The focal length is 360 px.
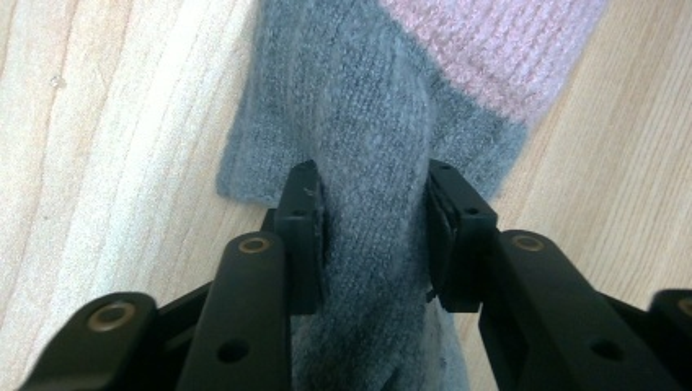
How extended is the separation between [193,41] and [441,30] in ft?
0.246

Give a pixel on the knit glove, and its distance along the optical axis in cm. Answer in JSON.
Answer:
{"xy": [384, 123], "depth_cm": 8.4}

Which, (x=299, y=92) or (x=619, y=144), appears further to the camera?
(x=619, y=144)

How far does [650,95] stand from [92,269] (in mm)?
198

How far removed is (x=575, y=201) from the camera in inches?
4.91

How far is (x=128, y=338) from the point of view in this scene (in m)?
0.053

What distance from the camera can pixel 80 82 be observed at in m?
0.106

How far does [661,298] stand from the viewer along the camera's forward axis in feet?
0.203

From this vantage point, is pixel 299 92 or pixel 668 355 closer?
pixel 668 355

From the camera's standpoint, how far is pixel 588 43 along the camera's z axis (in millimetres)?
125

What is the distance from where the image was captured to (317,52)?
8.7 cm

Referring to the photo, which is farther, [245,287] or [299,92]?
[299,92]

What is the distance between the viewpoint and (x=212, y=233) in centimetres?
11.1

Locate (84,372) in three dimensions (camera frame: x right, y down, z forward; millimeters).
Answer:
(-35, 24, 47)

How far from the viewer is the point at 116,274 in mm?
108

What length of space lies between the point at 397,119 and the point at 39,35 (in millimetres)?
110

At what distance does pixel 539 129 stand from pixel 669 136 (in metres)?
0.052

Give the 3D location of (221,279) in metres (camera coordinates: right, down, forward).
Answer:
(-0.023, 0.015, 0.064)
